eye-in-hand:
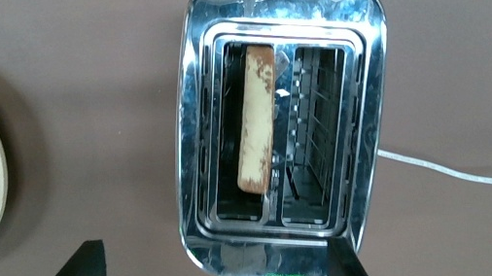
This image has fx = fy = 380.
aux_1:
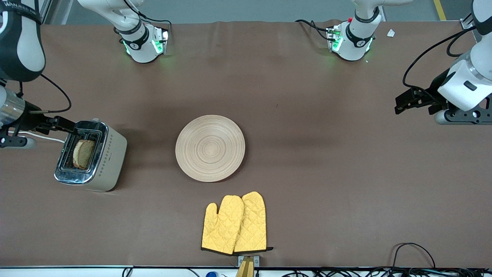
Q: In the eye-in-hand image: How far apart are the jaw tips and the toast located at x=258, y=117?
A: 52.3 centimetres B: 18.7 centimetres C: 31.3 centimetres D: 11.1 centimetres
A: D
